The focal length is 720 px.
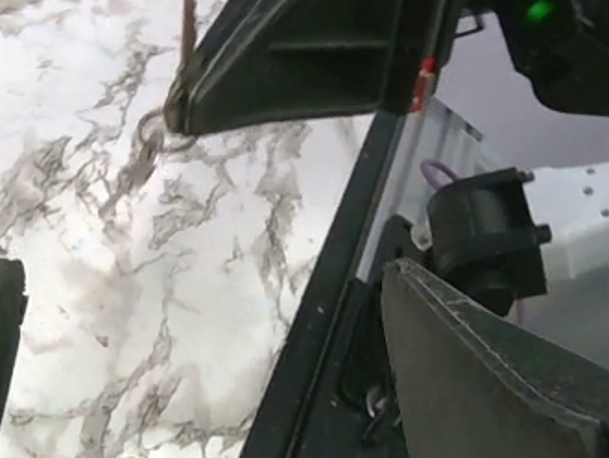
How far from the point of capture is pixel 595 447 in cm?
6.8

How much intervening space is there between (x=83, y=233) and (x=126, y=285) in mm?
44

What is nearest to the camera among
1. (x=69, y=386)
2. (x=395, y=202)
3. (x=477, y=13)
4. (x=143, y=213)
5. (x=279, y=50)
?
(x=279, y=50)

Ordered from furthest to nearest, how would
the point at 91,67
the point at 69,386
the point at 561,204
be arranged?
1. the point at 91,67
2. the point at 561,204
3. the point at 69,386

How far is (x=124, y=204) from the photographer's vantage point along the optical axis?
49.5 centimetres

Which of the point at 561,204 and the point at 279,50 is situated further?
the point at 561,204

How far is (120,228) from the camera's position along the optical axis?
0.483 m

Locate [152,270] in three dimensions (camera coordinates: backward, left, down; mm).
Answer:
(-479, 102, 28)

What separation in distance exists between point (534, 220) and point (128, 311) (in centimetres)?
26.1

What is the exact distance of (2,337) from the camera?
5.31 inches

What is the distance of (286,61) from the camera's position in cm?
22.7

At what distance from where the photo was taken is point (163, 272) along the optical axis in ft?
1.592

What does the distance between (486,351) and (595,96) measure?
0.278 m

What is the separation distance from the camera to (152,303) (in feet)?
1.530

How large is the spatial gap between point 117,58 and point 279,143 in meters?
0.155

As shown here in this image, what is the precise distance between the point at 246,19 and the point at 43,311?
0.891 feet

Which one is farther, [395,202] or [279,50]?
[395,202]

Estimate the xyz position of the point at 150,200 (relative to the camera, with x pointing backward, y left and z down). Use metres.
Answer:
(-0.510, 0.111, -0.021)

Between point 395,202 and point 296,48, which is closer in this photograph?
point 296,48

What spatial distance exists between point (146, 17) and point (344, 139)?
0.697 ft

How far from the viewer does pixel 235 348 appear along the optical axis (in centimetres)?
48.7

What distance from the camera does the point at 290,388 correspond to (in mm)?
499

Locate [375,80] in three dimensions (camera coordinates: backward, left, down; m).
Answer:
(-0.251, -0.024, -0.052)
